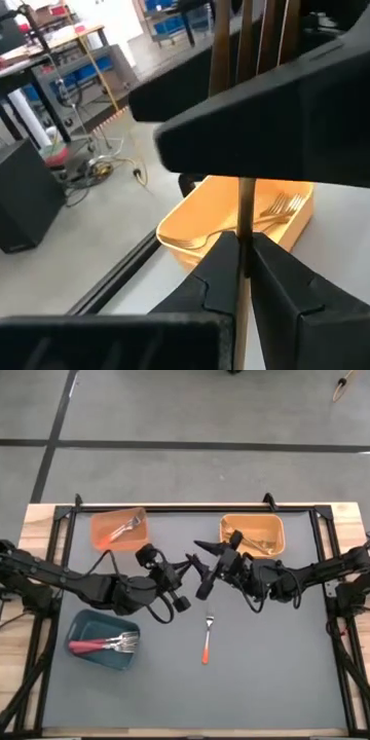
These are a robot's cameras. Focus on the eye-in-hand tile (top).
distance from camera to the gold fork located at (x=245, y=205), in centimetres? 9.8 cm
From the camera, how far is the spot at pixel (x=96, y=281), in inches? 72.8 in
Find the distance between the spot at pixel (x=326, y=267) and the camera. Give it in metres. 0.370 m
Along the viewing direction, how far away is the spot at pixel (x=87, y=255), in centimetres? 208.2 cm
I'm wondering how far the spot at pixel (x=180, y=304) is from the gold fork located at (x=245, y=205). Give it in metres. 0.044 m
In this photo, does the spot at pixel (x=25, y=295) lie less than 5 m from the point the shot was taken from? Yes
